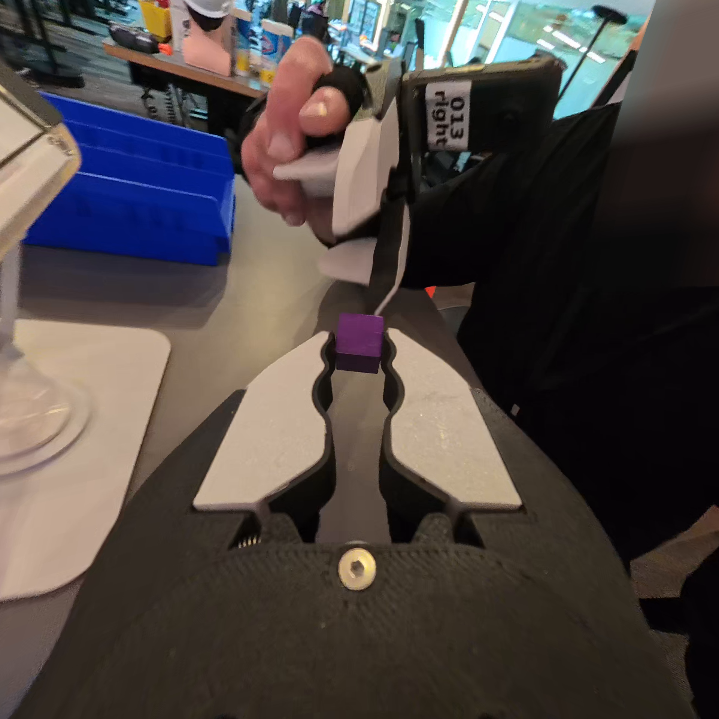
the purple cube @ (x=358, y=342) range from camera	12.9 cm.
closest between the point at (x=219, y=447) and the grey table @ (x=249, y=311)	The point at (x=219, y=447).
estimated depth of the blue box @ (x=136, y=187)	32.3 cm.
